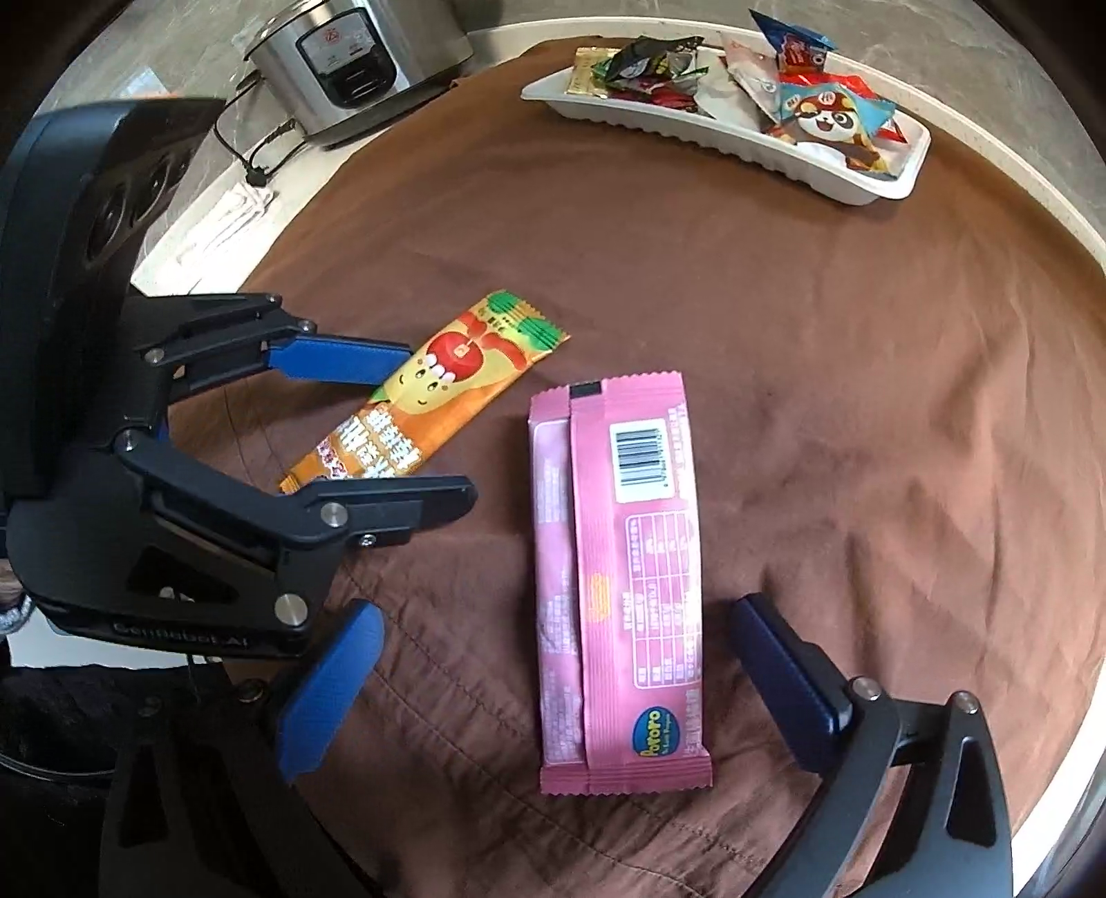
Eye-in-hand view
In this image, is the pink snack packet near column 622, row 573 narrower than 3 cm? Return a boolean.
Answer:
False
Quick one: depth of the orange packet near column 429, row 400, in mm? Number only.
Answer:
145
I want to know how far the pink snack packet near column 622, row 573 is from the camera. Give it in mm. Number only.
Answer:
105
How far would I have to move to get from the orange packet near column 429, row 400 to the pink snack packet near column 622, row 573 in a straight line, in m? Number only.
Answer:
0.091
